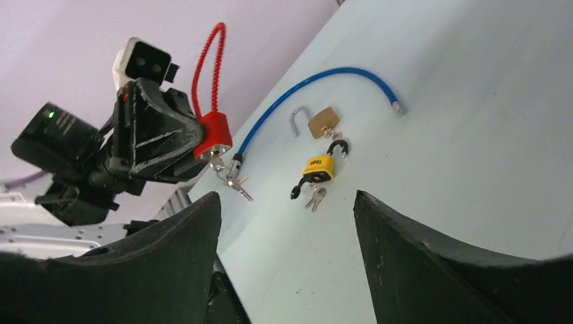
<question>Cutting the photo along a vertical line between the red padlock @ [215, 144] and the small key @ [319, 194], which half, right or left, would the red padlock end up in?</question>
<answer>left</answer>
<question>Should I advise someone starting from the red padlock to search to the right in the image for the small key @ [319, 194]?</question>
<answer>yes</answer>
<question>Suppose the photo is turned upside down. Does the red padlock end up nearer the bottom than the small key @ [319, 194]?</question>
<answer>yes</answer>
